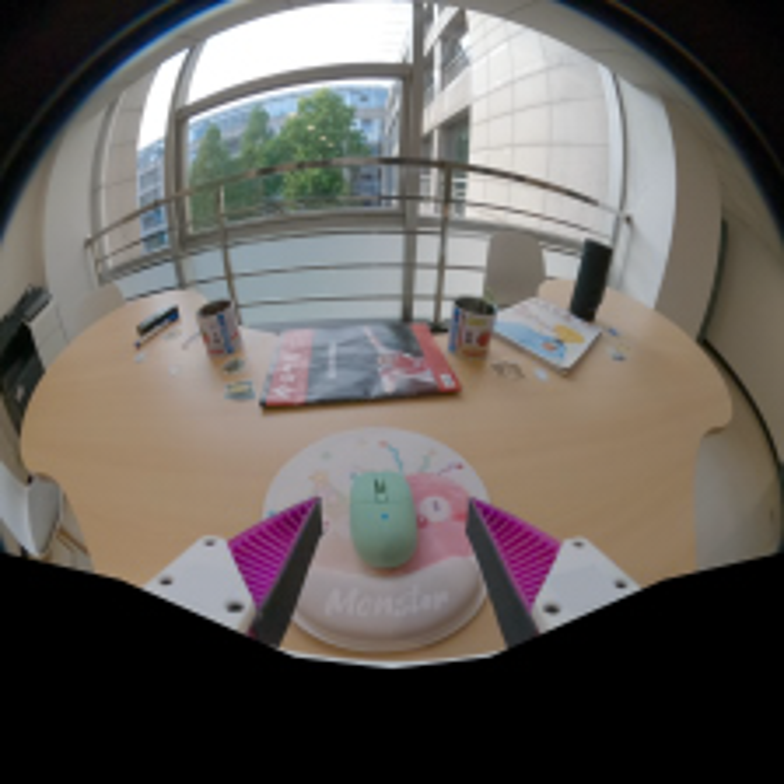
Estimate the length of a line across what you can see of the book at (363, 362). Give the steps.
Real size ~ 27.4 cm
Opposite edges: (272, 369), (443, 356)
Apparent size = sqrt((443 - 272)**2 + (369 - 356)**2) = 171 px
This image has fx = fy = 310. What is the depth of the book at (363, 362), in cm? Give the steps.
Depth = focal length * real size / apparent size = 310 * 27.4 / 171 = 49.7 cm
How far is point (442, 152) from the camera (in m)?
1.351
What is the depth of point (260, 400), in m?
0.399
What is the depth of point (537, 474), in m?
0.323
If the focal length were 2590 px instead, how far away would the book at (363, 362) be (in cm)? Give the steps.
Depth = focal length * real size / apparent size = 2590 * 27.4 / 171 = 415.0 cm
